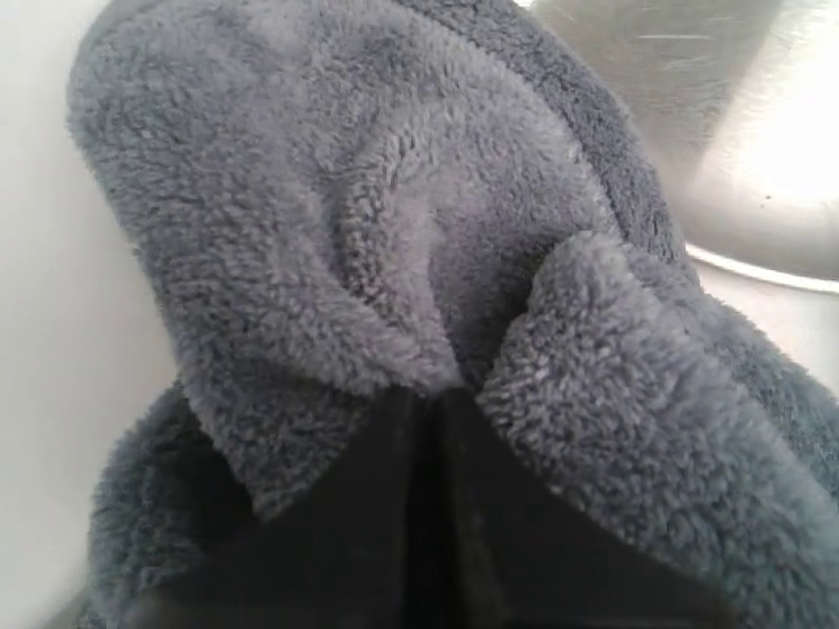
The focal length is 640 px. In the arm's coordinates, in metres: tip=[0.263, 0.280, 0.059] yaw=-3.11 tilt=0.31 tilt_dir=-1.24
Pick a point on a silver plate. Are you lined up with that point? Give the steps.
Silver plate: at (734, 131)
Spot straight below the gripper: (441, 390)
Gap right in the picture ≈ 0.078 m
Gap up in the picture ≈ 0.075 m
Picture right, in the arm's axes = (cos(yaw), sin(yaw)) = (cos(-3.11), sin(-3.11)) = (-1.000, -0.032)
Picture up, in the arm's axes = (-sin(yaw), cos(yaw)) = (0.032, -1.000)
Move = gap right × picture right + gap up × picture up = 0.078 × (-1.000, -0.032) + 0.075 × (0.032, -1.000) = (-0.076, -0.077) m
Target = tip + move = (0.263, 0.280) + (-0.076, -0.077) = (0.187, 0.203) m
Length of the move = √((-0.076)² + (-0.077)²) = 0.108 m
Lined up (within 0.02 m)? 0.108 ≥ 0.02, so no
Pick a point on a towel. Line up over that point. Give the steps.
Towel: at (342, 223)
Spot straight below the gripper: (441, 390)
Gap right in the picture ≈ -0.018 m
Gap up in the picture ≈ 0.046 m
Picture right, in the arm's axes = (cos(yaw), sin(yaw)) = (cos(-3.11), sin(-3.11)) = (-1.000, -0.032)
Picture up, in the arm's axes = (-sin(yaw), cos(yaw)) = (0.032, -1.000)
Move = gap right × picture right + gap up × picture up = -0.018 × (-1.000, -0.032) + 0.046 × (0.032, -1.000) = (0.019, -0.045) m
Target = tip + move = (0.263, 0.280) + (0.019, -0.045) = (0.282, 0.235) m
Length of the move = √(0.019² + (-0.045)²) = 0.049 m
Lined up before the move (within 0.02 m)? 0.049 ≥ 0.02, so no
